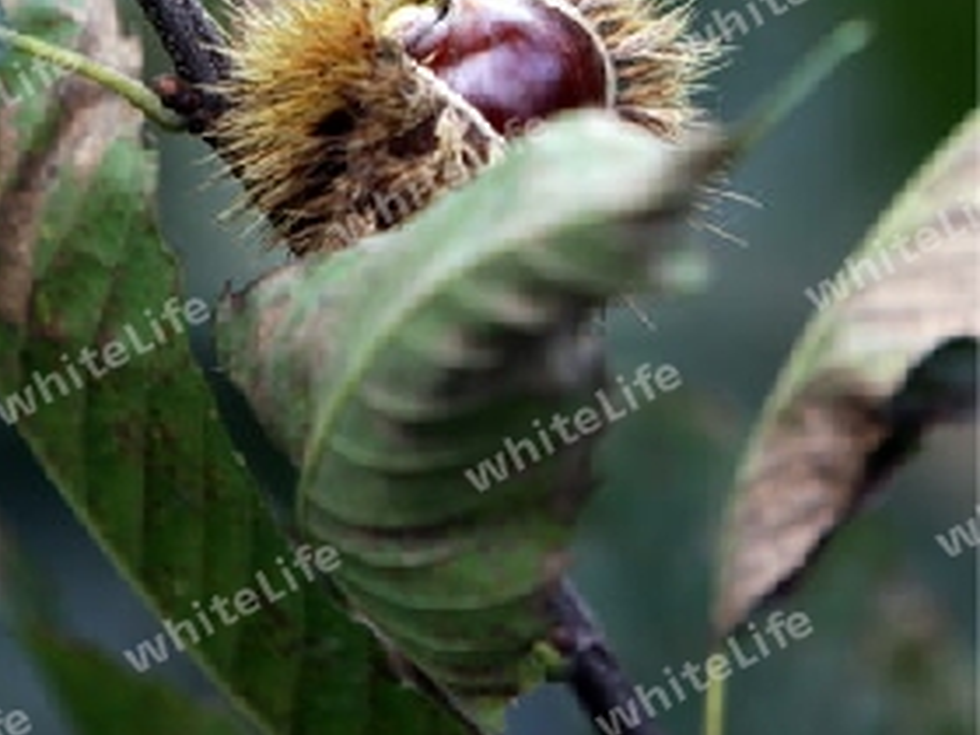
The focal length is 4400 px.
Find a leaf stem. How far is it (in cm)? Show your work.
Pixel: (103, 78)
Endpoints: (12, 33), (183, 124)
Apparent span = sqrt((183 - 12)^2 + (124 - 33)^2) = 194 px
Physical span ≈ 2.4 cm
Distance = focal length * physical span / apparent span = 4400 * 2.4 / 194 = 54.4 cm
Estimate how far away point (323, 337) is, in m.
0.500
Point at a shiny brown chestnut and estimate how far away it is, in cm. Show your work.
Pixel: (509, 54)
Endpoints: (397, 15), (610, 89)
Apparent span = sqrt((610 - 397)^2 + (89 - 15)^2) = 225 px
Physical span ≈ 2.8 cm
Distance = focal length * physical span / apparent span = 4400 * 2.8 / 225 = 54.8 cm
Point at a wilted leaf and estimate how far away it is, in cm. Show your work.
Pixel: (460, 386)
Endpoints: (376, 624), (565, 120)
Apparent span = sqrt((565 - 376)^2 + (624 - 120)^2) = 538 px
Physical span ≈ 6.0 cm
Distance = focal length * physical span / apparent span = 4400 * 6.0 / 538 = 49.1 cm
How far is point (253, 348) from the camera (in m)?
0.514
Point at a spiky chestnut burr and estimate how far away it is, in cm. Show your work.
Pixel: (435, 64)
Endpoints: (218, 124), (684, 5)
Apparent span = sqrt((684 - 218)^2 + (124 - 5)^2) = 481 px
Physical span ≈ 6.1 cm
Distance = focal length * physical span / apparent span = 4400 * 6.1 / 481 = 55.8 cm
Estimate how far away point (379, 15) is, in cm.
56.5
